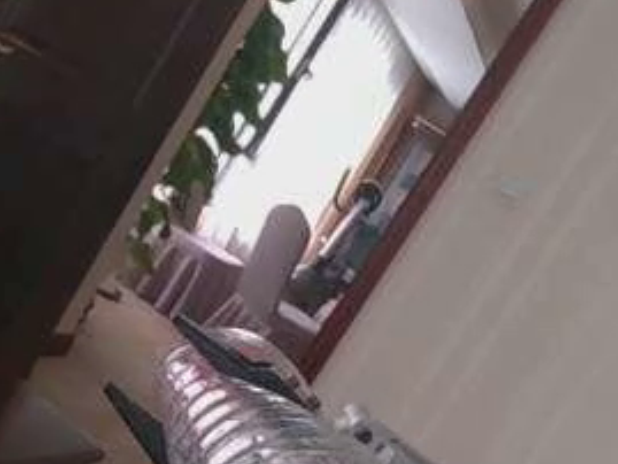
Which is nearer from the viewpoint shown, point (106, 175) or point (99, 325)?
point (106, 175)

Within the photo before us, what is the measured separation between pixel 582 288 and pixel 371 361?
1.887ft

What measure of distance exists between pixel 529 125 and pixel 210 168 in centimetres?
158.6

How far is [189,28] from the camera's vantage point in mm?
2573

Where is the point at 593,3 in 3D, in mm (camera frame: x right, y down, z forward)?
(718, -572, 2386)

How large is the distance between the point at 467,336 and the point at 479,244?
24.1cm

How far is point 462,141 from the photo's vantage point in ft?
7.916

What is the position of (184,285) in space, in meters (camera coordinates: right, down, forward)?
(-0.590, 0.257, 4.265)

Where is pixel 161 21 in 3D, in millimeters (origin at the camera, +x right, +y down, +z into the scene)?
(-395, -557, 2486)

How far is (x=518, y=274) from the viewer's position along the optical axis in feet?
7.687

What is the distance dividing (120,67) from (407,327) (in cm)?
102.9

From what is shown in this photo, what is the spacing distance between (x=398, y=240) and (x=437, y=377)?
378mm

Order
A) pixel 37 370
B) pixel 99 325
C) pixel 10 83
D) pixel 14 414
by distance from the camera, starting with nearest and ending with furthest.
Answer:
pixel 14 414, pixel 10 83, pixel 37 370, pixel 99 325

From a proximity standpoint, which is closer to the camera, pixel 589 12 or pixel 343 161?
pixel 589 12

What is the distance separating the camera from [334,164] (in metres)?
4.473

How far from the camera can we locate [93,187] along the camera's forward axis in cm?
259.5

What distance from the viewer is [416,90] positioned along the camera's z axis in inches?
189.13

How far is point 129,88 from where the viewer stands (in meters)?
2.520

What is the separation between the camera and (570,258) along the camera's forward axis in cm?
231.1

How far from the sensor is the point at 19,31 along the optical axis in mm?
2174

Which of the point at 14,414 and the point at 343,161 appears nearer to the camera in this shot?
the point at 14,414

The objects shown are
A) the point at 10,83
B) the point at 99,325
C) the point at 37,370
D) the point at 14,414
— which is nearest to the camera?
the point at 14,414

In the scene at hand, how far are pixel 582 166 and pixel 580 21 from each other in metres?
0.371
